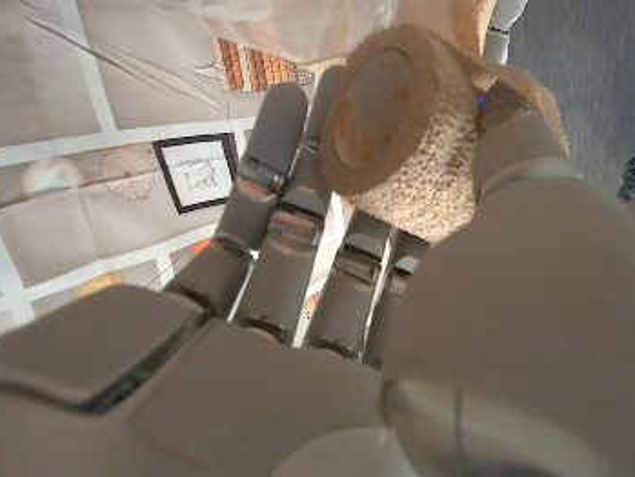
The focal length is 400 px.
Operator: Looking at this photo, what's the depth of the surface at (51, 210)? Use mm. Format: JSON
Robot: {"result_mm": 494}
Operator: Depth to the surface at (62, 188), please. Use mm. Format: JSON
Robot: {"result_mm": 498}
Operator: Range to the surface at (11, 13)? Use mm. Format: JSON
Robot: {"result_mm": 468}
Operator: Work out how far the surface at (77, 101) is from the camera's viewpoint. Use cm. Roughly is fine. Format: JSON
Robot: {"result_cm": 51}
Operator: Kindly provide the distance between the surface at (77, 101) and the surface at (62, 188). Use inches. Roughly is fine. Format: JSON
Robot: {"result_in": 4}
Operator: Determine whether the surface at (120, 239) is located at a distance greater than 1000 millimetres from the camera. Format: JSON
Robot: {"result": false}
